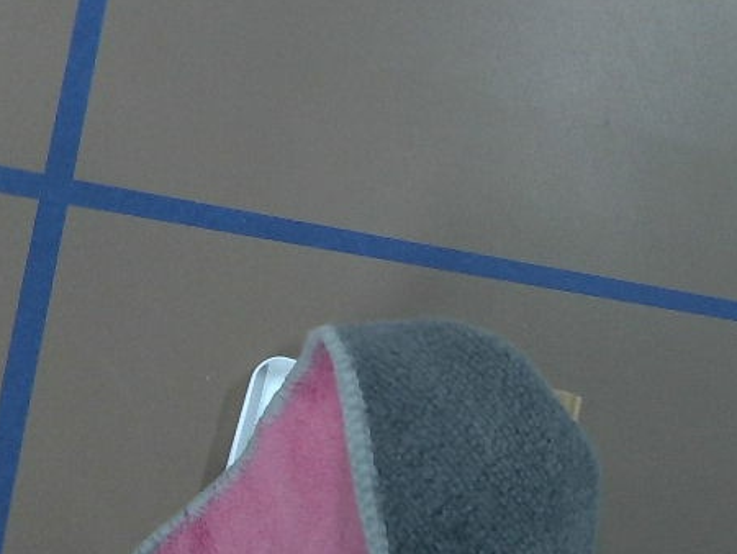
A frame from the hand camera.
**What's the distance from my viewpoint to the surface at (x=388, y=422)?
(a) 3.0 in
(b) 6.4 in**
b

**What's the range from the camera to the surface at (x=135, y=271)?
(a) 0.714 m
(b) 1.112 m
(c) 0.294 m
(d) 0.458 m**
c

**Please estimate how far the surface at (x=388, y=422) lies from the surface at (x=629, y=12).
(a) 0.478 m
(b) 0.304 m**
b

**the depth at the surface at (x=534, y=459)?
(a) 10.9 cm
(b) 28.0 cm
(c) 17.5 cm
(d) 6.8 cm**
c

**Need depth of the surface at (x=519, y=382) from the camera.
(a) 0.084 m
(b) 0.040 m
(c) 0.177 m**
c

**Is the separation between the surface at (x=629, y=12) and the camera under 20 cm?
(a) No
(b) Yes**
a

